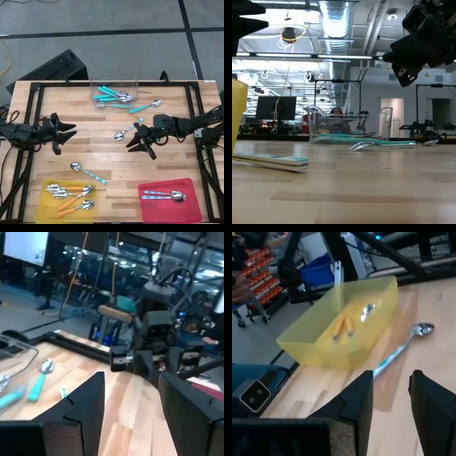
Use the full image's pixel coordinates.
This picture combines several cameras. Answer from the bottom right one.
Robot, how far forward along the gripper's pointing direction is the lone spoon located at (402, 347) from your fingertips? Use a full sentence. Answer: The remaining forward travel before the fingers are even with the lone spoon located at (402, 347) is 24.2 cm.
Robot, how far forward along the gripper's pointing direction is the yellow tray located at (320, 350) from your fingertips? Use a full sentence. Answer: The remaining forward travel before the fingers are even with the yellow tray located at (320, 350) is 23.7 cm.
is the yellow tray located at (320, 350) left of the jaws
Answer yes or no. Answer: yes
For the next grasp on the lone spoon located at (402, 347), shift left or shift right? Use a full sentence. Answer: Relative to the end effector, the lone spoon located at (402, 347) falls on the right.
